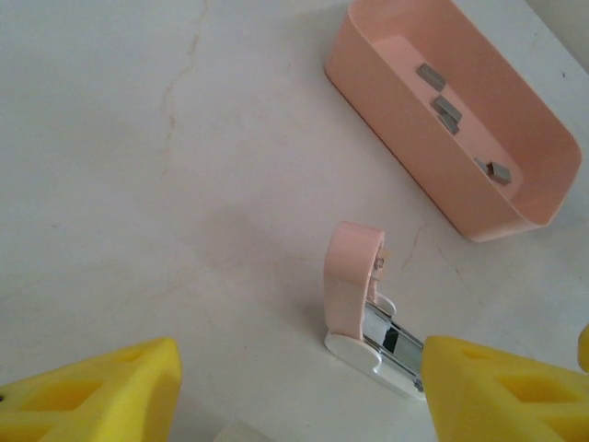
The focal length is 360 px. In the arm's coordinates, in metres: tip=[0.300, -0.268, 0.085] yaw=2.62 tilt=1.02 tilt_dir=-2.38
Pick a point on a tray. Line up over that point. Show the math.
Tray: at (421, 138)
Spot straight below the gripper: (233, 379)
Offset right in the picture ≈ 0.098 m
Offset up in the picture ≈ 0.133 m
Picture right, in the arm's axes = (cos(yaw), sin(yaw)) = (cos(2.62), sin(2.62)) = (-0.867, 0.498)
Picture up, in the arm's axes = (-sin(yaw), cos(yaw)) = (-0.498, -0.867)
Move = offset right * picture right + offset up * picture up = 0.098 * (-0.867, 0.498) + 0.133 * (-0.498, -0.867) = (-0.151, -0.067) m
New position = tip + move = (0.300, -0.268) + (-0.151, -0.067) = (0.149, -0.335) m
Length of the move = sqrt((-0.151)^2 + (-0.067)^2) = 0.165 m
Already lined up (within 0.02 m)? 0.165 >= 0.02, so no
